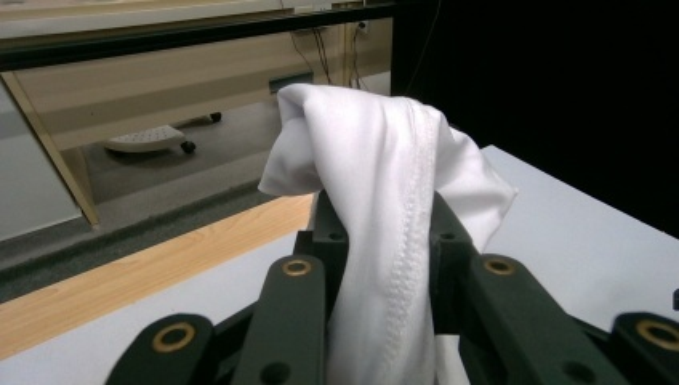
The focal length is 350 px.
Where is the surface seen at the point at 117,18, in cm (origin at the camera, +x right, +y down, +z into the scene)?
(-65.3, -51.2, 101.3)

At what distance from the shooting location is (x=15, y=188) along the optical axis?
1111mm

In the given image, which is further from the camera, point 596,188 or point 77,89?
point 77,89

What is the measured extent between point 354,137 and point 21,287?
4.853 feet

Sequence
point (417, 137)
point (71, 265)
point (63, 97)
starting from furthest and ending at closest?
point (71, 265) → point (63, 97) → point (417, 137)

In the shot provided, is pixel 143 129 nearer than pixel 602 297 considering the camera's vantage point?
No

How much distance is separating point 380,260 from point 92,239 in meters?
1.52

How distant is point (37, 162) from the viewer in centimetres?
110.9

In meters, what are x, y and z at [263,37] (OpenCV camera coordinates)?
(-0.291, -0.590, 1.318)

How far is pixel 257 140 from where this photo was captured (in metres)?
1.87

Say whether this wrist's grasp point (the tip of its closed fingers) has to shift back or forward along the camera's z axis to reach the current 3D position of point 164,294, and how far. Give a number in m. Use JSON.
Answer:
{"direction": "forward", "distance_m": 0.260}

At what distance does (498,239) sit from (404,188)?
40.7 cm

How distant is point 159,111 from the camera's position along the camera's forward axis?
1.26 m

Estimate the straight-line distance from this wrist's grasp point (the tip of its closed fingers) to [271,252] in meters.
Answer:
0.33

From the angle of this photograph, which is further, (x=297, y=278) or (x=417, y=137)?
(x=417, y=137)

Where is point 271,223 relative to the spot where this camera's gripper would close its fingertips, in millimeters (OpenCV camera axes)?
(-106, 36, 377)

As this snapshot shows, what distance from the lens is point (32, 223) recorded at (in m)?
1.19

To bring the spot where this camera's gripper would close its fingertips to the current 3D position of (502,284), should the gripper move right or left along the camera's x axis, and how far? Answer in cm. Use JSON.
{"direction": "right", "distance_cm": 2.1}

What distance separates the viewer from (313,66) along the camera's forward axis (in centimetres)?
150.4

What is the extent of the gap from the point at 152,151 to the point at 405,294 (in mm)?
1952

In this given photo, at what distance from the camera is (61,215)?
48.60 inches

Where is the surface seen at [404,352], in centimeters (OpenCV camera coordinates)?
(1.4, 3.5, 7.7)

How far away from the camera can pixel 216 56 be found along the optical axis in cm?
126.7

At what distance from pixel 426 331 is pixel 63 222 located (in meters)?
1.56

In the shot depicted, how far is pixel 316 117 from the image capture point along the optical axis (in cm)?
9.3

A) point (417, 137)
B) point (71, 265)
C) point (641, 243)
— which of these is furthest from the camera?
point (71, 265)

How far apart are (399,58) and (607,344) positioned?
4.917 ft
